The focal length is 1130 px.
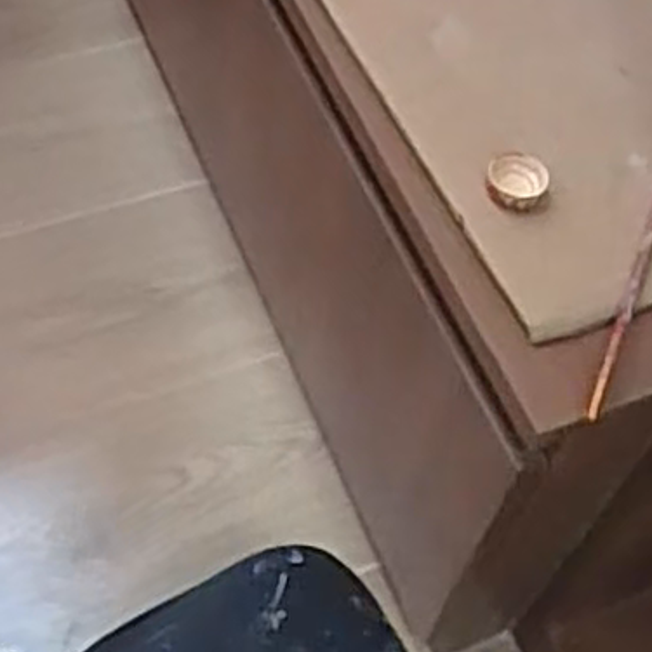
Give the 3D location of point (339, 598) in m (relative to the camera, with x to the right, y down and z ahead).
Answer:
(0.007, 0.134, 0.567)

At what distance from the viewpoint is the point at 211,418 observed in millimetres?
944

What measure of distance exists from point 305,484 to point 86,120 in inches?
16.66

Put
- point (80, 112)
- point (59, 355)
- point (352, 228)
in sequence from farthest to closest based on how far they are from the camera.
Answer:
point (80, 112) → point (59, 355) → point (352, 228)

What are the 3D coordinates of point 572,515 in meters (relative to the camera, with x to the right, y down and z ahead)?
(0.145, 0.111, 0.679)

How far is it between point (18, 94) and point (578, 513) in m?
0.72

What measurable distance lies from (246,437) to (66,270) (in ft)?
0.75

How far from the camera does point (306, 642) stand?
0.54 m

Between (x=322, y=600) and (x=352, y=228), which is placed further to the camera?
(x=352, y=228)

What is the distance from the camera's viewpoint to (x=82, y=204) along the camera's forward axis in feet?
3.41

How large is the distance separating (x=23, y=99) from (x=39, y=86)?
21mm

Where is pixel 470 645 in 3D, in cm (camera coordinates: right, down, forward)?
(10.7, 23.8, 86.5)

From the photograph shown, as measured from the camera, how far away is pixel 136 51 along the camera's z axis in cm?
114.0

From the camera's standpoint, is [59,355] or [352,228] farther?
[59,355]

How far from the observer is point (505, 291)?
1.817 ft

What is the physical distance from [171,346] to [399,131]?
433mm

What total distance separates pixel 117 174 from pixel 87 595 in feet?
1.29

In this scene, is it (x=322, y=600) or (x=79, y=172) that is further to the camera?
(x=79, y=172)

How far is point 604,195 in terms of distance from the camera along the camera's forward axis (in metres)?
0.60

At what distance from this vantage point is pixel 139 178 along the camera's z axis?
1.05 metres

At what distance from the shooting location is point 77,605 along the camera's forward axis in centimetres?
86.8

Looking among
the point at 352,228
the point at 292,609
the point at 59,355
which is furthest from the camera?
the point at 59,355

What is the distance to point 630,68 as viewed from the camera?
63.5 centimetres
